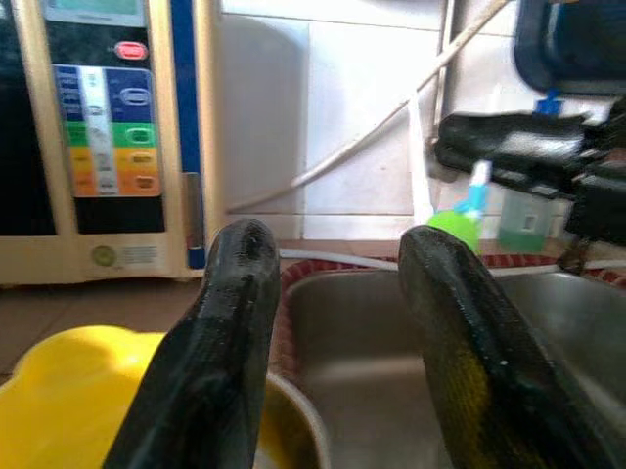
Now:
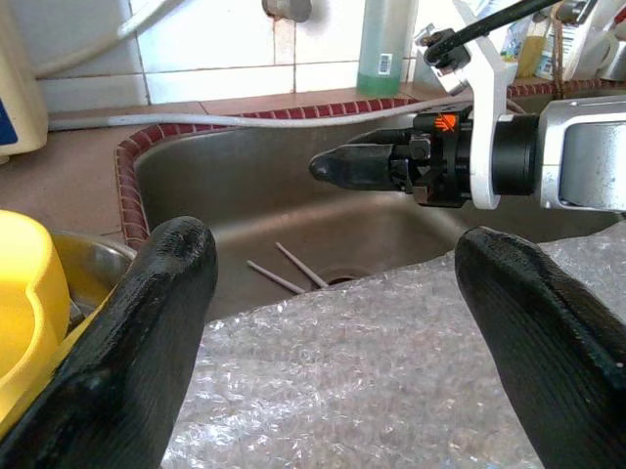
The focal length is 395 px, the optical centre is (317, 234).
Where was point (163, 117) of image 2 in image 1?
[315, 254]
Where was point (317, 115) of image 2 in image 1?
hidden
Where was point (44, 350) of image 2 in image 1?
out of view
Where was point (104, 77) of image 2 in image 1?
[272, 215]
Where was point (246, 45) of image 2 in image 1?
[394, 197]
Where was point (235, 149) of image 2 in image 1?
[374, 289]
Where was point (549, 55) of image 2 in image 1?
out of view
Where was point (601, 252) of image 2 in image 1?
out of view
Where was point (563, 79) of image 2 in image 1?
out of view
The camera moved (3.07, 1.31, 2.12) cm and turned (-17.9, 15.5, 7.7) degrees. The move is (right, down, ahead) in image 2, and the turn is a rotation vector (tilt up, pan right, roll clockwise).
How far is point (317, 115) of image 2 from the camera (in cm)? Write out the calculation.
In image 1: hidden, so can't triangulate
Estimated depth ≈ 49.0 cm
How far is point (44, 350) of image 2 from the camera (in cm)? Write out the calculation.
In image 1: out of view, so can't triangulate
Estimated depth ≈ 13.4 cm
